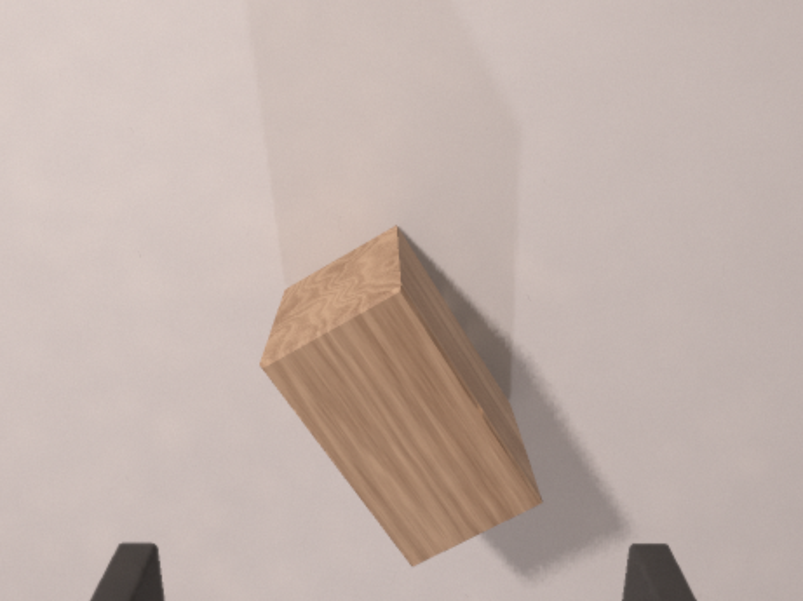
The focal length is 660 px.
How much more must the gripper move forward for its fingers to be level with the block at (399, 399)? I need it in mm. 116
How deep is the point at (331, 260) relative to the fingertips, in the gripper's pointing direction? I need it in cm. 18.1
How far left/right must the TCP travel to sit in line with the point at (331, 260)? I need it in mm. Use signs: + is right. -27
